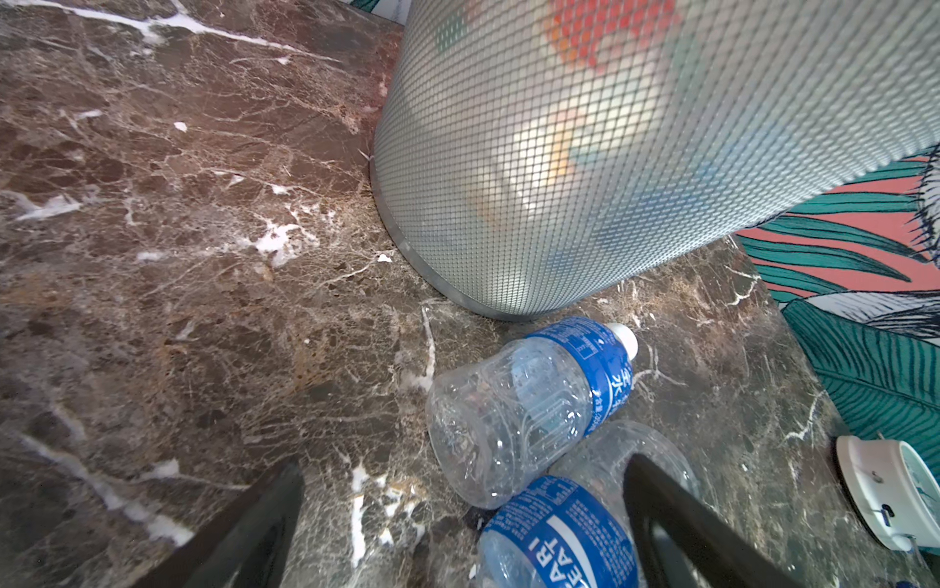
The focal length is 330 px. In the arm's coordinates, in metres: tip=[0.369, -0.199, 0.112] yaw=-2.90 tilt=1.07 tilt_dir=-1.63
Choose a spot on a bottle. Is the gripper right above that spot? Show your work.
Bottle: pixel (514, 407)
Where the gripper would land: (366, 482)
Error right in the image ≈ 0.051 m
Error up in the image ≈ 0.029 m
Image right, in the arm's axes = (cos(yaw), sin(yaw)) = (cos(-2.90), sin(-2.90)) = (-0.971, -0.239)
Image up, in the arm's axes = (-sin(yaw), cos(yaw)) = (0.239, -0.971)
Move = error right × image right + error up × image up = 0.051 × (-0.971, -0.239) + 0.029 × (0.239, -0.971) = (-0.043, -0.040) m
New position = tip + move = (0.369, -0.199) + (-0.043, -0.040) = (0.326, -0.239) m
Length of the move = √((-0.043)² + (-0.040)²) = 0.059 m
Lined up (within 0.02 m)? 0.059 ≥ 0.02, so no
